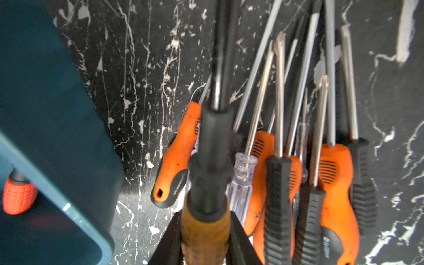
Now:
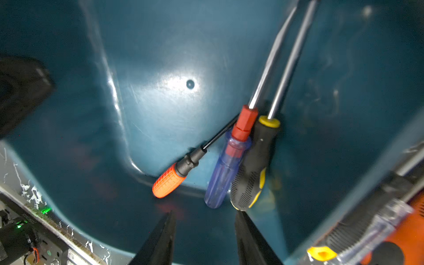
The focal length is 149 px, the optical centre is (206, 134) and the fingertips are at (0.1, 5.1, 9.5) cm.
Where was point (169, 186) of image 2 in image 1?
[14, 199]
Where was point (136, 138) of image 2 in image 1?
out of view
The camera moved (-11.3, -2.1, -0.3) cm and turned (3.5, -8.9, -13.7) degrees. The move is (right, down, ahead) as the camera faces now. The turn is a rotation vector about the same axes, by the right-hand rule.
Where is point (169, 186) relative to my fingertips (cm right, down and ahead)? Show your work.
Same point in image 1: (14, 199)
Lens distortion: small
With the camera's turn undone = (14, 199) rotated by (-3.5, 8.9, 13.7) degrees = (54, 160)
Disparity in x = 54 - 169 = -115 px
Pixels from centre = 54 - 206 = -152 px
Depth = (focal length · move right - pixels from centre · move ahead) / disparity = (149 · (-11.3) - (-152) · (-0.3)) / (-115) = (-1683.7 - 45.6) / (-115) = -1729.3 / (-115) = 15.0 cm
Right of the camera ≈ -3.7 cm
Down from the camera ≈ 4.9 cm
Offset = (right, down, depth) - fingertips = (-3.7, 4.9, 15.0) - (0.1, 5.1, 9.5) = (-3.8, -0.2, 5.5) cm
Would closing now pinch that exact spot? no
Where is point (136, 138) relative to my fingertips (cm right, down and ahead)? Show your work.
Same point in image 1: out of view, so can't triangulate
Estimated depth ≈ 13.9 cm
Right of the camera = (x - centre x) · depth / focal length = (136 - 206) · 13.9 / 149 = -6.5 cm
Down from the camera = (y - centre y) · depth / focal length = (138 - 134) · 13.9 / 149 = 0.4 cm
Offset = (right, down, depth) - fingertips = (-6.5, 0.4, 13.9) - (0.1, 5.1, 9.5) = (-6.6, -4.7, 4.4) cm
Would closing now pinch that exact spot? no
